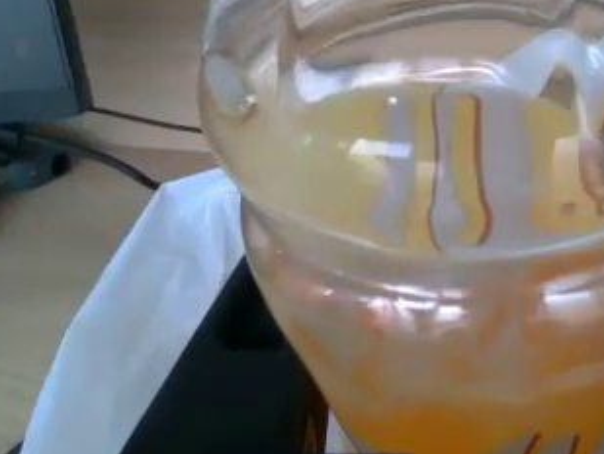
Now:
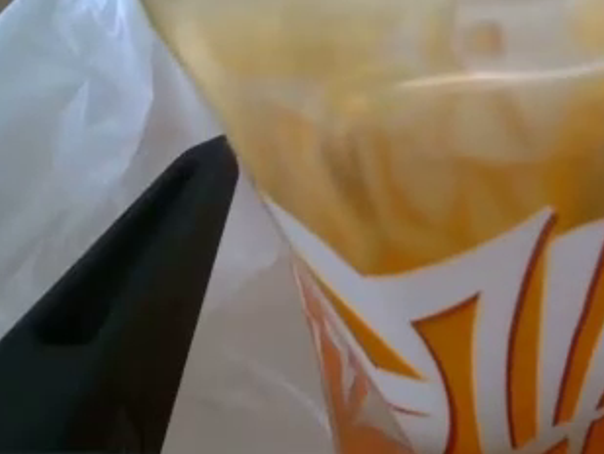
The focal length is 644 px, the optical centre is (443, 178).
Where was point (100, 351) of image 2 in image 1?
on the gripper
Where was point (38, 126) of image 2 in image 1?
[151, 296]
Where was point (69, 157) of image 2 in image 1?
[168, 314]
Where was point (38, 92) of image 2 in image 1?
[152, 275]
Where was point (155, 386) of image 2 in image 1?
on the gripper
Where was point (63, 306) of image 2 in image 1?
on the gripper
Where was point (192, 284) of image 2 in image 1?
on the gripper
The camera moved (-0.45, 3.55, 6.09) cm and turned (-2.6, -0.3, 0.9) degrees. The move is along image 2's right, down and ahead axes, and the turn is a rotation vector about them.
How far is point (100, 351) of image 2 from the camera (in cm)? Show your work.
Match in image 1: it moves with the camera, so can't triangulate
Depth ≈ 7.3 cm
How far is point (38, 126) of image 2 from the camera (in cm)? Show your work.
Match in image 1: (151, 296)
Lens distortion: small
Without the rotation = (151, 296) rotated by (2.6, 0.3, -0.9) degrees = (159, 270)
Shift in y = 270 − 126 = 144 px
Pixels from centre = 270 − 178 = 92 px
Depth = (focal length × move down − pixels from centre × move ahead) ÷ shift = (644 × 3.55 − 92 × 6.09) ÷ 144 = (2286.2 − 560.28) ÷ 144 = 1725.92 ÷ 144 = 12.0 cm
